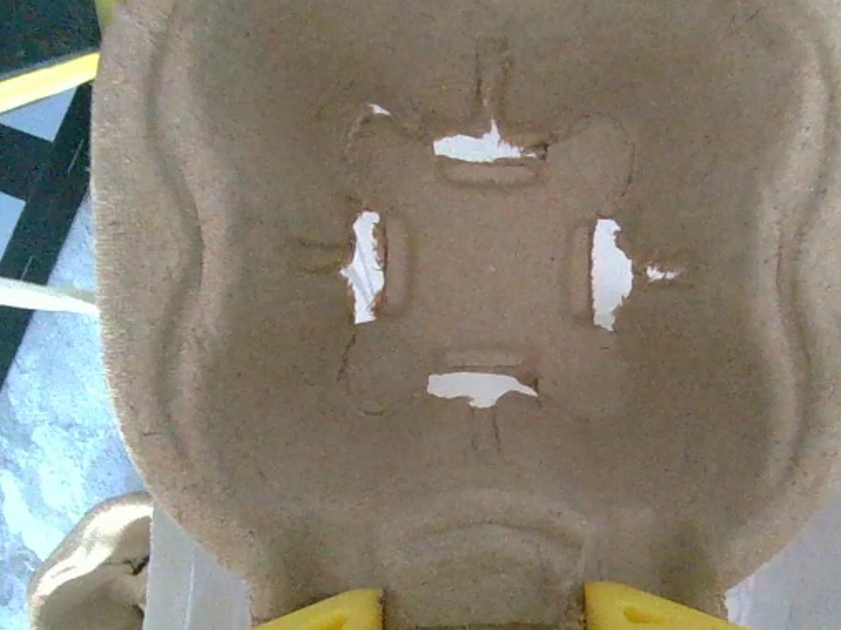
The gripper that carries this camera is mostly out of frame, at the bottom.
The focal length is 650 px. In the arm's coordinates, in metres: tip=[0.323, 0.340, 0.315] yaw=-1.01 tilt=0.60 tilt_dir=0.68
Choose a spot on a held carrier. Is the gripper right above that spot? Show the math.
Held carrier: at (492, 306)
Where the gripper would land: (484, 618)
Error right in the image ≈ 0.002 m
Error up in the image ≈ 0.048 m
Image right, in the arm's axes = (cos(yaw), sin(yaw)) = (cos(-1.01), sin(-1.01)) = (0.532, -0.847)
Image up, in the arm's axes = (-sin(yaw), cos(yaw)) = (0.847, 0.532)
Move = error right * image right + error up * image up = 0.002 * (0.532, -0.847) + 0.048 * (0.847, 0.532) = (0.042, 0.024) m
Goal = tip + move = (0.323, 0.340) + (0.042, 0.024) = (0.365, 0.364) m
Length of the move = sqrt(0.042^2 + 0.024^2) = 0.048 m
Lined up (within 0.02 m)? 0.048 >= 0.02, so no
